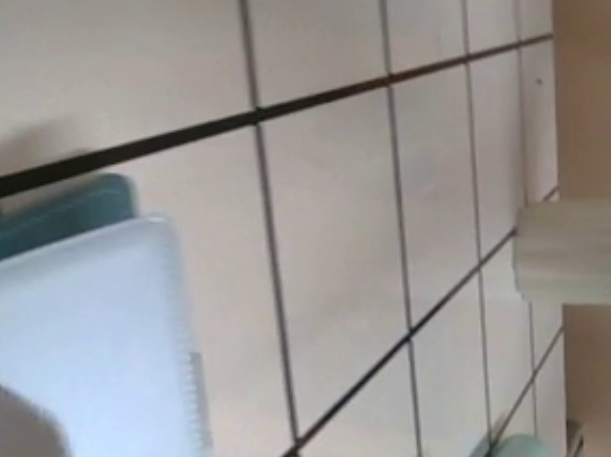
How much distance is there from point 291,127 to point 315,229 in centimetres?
3.4

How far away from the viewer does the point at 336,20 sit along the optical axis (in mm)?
279

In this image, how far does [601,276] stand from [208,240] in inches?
12.42

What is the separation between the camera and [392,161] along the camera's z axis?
32.2 cm

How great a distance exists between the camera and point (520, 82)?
49.4cm

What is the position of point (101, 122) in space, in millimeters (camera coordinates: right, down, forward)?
(-43, -22, 175)

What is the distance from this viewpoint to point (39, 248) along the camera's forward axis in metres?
0.134

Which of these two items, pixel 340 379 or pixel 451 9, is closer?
pixel 340 379

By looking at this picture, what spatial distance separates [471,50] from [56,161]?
28.5cm

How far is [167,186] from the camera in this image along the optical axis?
0.197 m

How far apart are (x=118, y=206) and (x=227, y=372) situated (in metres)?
0.071

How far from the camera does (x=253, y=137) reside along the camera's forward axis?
9.10 inches

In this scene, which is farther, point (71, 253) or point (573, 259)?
point (573, 259)

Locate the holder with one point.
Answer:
(107, 387)

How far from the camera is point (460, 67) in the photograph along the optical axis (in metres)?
0.397

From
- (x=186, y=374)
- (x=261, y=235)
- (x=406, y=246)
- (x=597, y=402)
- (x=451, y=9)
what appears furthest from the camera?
(x=597, y=402)

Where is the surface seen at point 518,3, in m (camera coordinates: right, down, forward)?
(0.117, -0.125, 0.492)

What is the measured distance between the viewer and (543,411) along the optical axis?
562mm
